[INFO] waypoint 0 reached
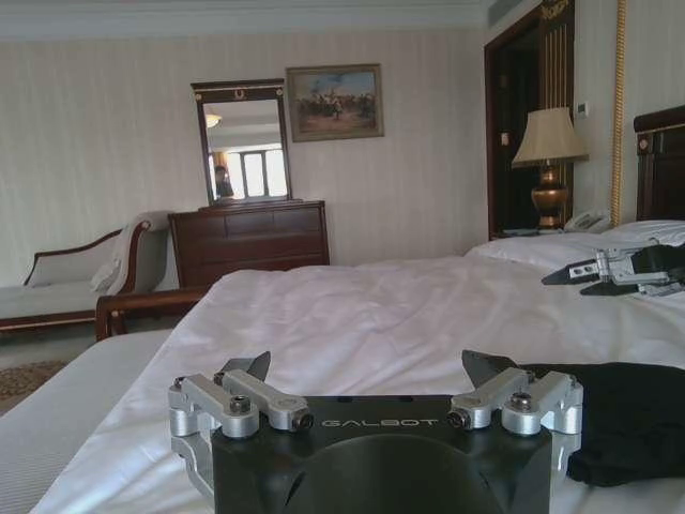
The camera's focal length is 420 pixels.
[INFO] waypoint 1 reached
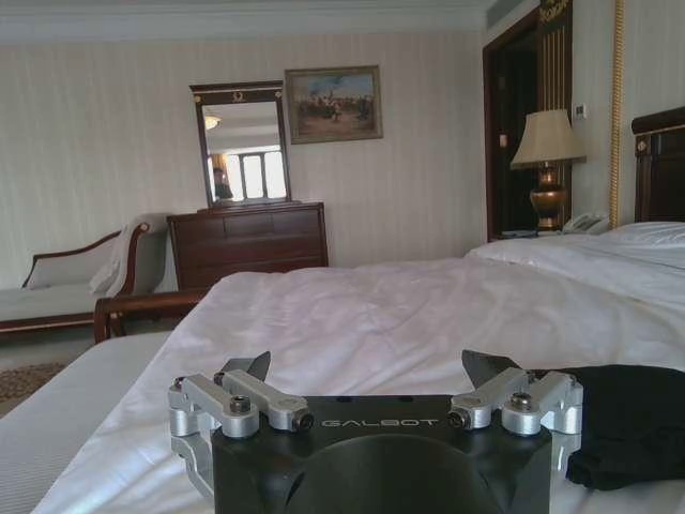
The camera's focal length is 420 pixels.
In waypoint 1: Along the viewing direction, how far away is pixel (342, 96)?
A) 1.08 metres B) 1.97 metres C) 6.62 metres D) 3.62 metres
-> D)
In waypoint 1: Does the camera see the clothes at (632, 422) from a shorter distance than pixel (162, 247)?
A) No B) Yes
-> B)
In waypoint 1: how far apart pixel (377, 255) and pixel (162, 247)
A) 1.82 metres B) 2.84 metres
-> A)
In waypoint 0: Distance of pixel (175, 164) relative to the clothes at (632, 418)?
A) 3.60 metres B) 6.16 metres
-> A)
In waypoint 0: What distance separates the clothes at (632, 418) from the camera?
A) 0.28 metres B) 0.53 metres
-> B)
